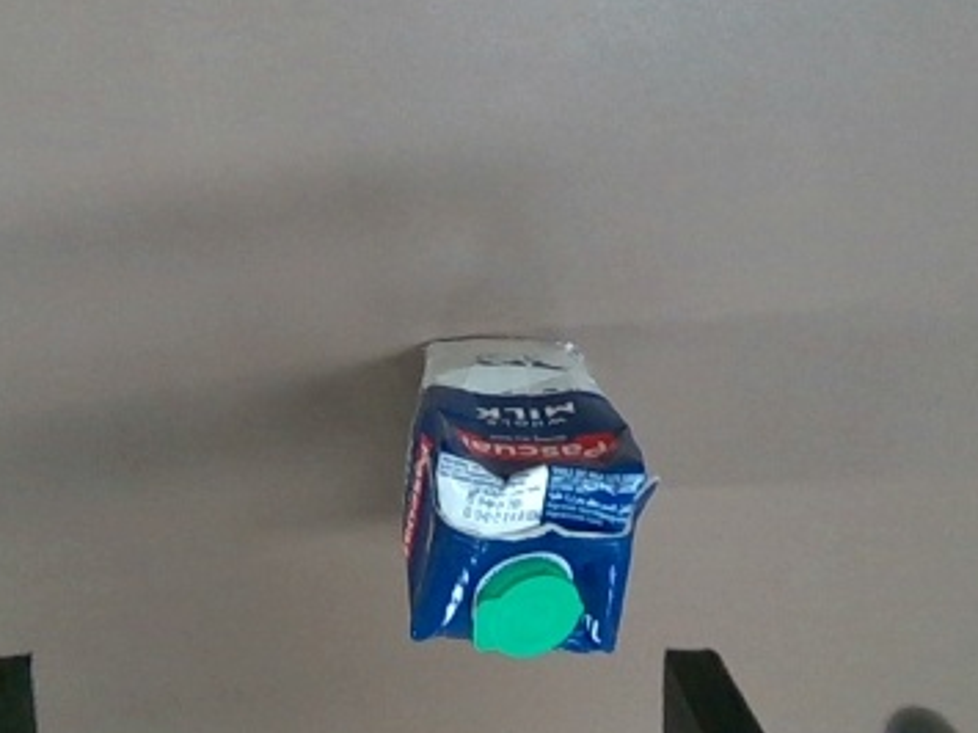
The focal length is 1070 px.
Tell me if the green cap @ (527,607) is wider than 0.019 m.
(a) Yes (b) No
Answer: a
